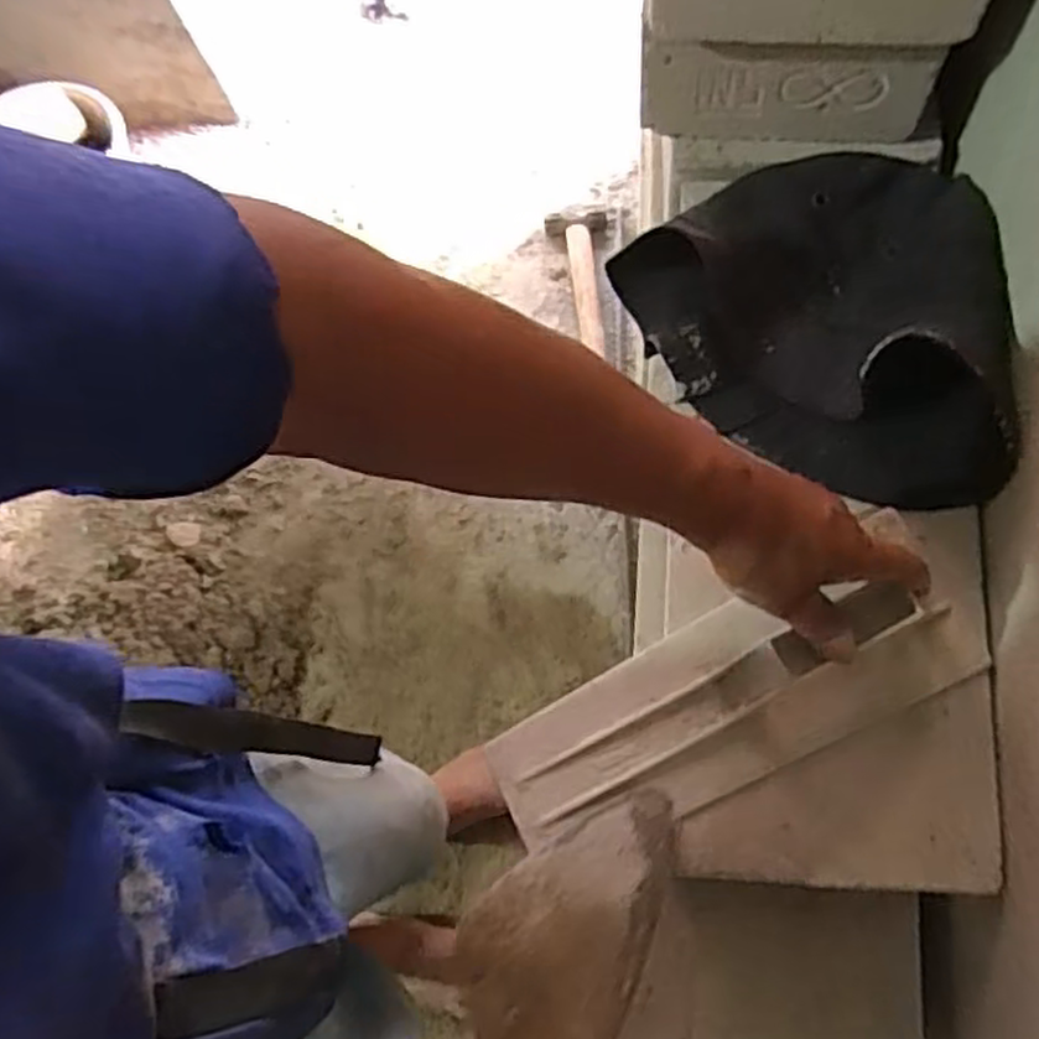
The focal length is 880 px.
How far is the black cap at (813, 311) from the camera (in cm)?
57.8
